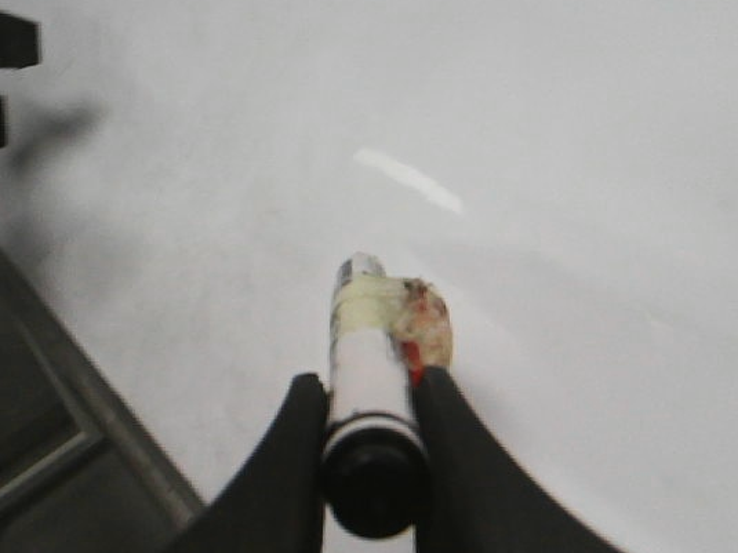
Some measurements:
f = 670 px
pixel column 98, row 328 depth from viewpoint - 38 cm.
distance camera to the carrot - Not in the image.
depth of the marker - 10 cm.
viewer distance to pixel column 360, row 487 - 9 cm.
